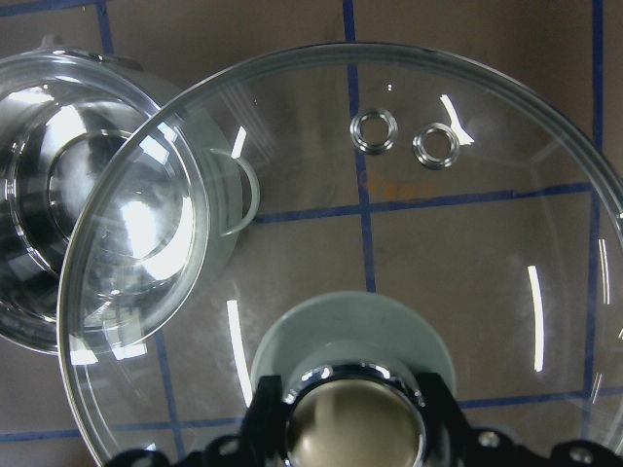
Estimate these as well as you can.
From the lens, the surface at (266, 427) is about 123 millimeters away.
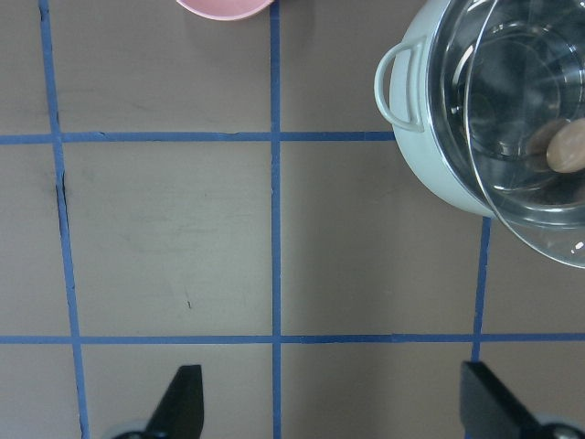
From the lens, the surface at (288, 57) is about 447 millimeters away.
